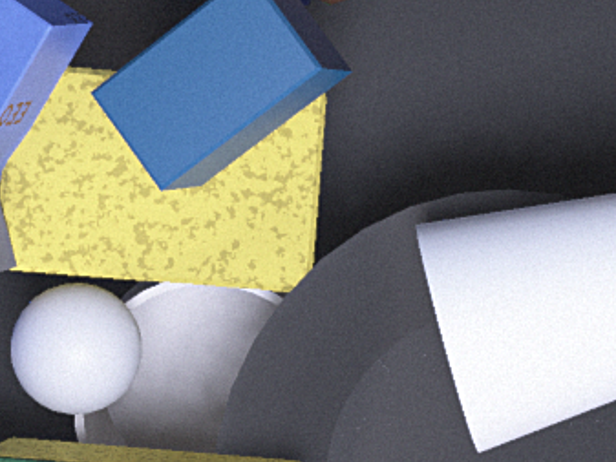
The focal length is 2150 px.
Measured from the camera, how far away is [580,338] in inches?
25.40

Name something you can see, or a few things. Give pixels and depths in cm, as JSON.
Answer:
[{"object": "sponge", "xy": [145, 231], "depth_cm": 68.7}]

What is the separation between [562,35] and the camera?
0.813m

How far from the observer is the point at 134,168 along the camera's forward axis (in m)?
0.687

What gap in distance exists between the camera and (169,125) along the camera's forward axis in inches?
24.88

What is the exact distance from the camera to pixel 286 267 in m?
0.692

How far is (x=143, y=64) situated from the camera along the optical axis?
0.633 metres

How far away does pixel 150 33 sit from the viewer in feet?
2.656
